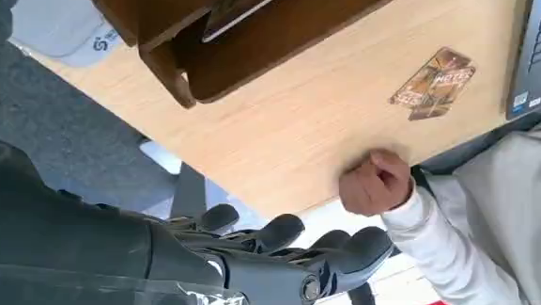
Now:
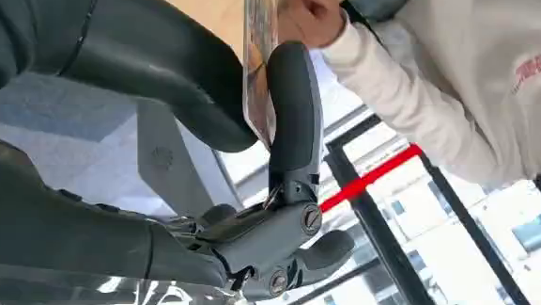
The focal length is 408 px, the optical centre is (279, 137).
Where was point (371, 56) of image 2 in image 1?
[431, 226]
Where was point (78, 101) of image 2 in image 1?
[118, 176]
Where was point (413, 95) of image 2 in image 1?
[468, 268]
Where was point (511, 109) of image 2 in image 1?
out of view
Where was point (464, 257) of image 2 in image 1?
out of view
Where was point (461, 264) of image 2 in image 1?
out of view
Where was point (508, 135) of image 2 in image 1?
out of view
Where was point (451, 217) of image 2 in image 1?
out of view
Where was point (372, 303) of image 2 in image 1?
out of view
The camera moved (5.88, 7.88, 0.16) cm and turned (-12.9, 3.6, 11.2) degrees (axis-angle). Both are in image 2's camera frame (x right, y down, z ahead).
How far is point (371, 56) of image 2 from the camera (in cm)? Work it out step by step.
Match in image 1: (431, 226)
Lens distortion: small
With the camera's turn undone = (431, 226) rotated by (12.9, -3.6, -11.2) degrees = (405, 105)
Disparity in y = 105 - 56 = 49 px
Pixels from centre = 105 - 137 = -32 px
Depth = (focal length × move down - pixels from centre × move ahead) / disparity = (408 × 7.88 - (-32) × 0.16) / 49 = (3215.04 - (-5.12)) / 49 = 3220.16 / 49 = 65.7 cm
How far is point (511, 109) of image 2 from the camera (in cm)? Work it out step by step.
Match in image 1: out of view, so can't triangulate
Depth ≈ 86.3 cm
